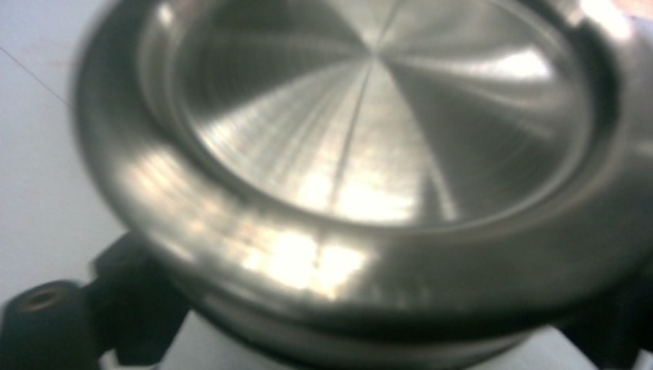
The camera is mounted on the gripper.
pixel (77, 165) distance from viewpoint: 7 inches
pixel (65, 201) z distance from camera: 6 inches
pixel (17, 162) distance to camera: 7 inches
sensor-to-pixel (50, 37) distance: 10 inches
